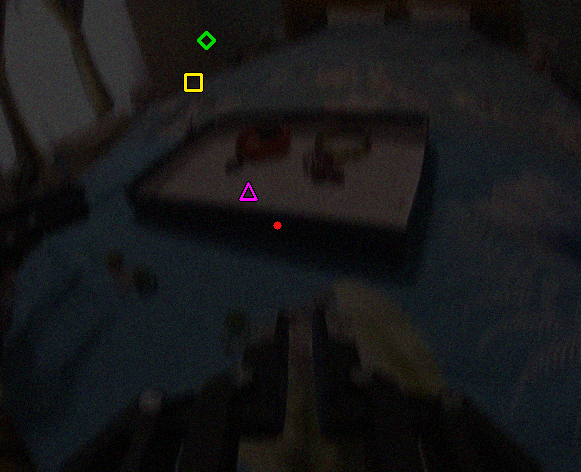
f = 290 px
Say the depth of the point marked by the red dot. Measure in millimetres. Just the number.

210

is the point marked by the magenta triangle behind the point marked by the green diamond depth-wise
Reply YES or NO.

NO

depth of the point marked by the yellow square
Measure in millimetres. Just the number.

2471

